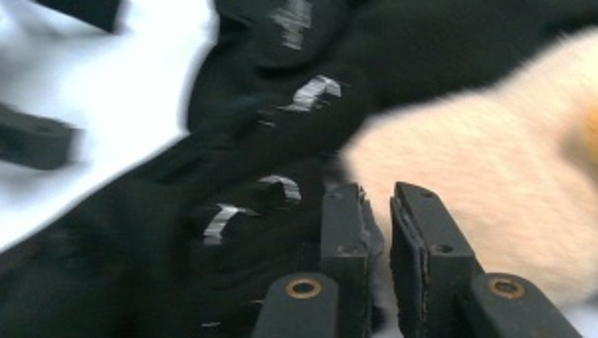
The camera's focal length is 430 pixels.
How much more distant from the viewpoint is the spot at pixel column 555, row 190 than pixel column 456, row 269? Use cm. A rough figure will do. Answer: approximately 5 cm
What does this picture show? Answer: A close-up, slightly blurry view past a dark two-fingered gripper shows black fabric with worn whitish markings next to a fuzzy cream-coloured item, on a white surface.
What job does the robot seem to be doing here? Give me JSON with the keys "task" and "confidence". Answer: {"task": "reaching toward soft fabric items, perhaps to pick up or sort them", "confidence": "low"}
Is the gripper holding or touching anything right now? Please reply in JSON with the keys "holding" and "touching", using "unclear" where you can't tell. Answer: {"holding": null, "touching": "unclear"}
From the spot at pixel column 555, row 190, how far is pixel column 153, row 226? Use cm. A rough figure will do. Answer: approximately 11 cm
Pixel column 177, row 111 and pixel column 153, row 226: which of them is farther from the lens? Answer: pixel column 177, row 111
